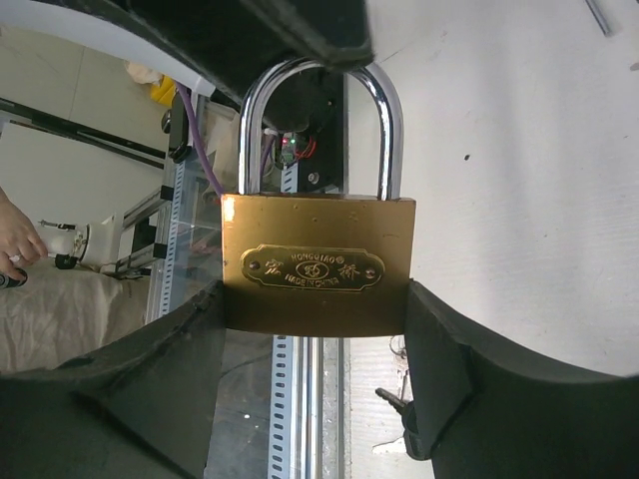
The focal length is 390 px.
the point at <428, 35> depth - 37.5 cm
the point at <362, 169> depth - 40.8 cm
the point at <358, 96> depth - 43.5 cm
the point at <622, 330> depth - 22.5 cm
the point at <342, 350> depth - 38.7 cm
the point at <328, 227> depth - 13.1 cm
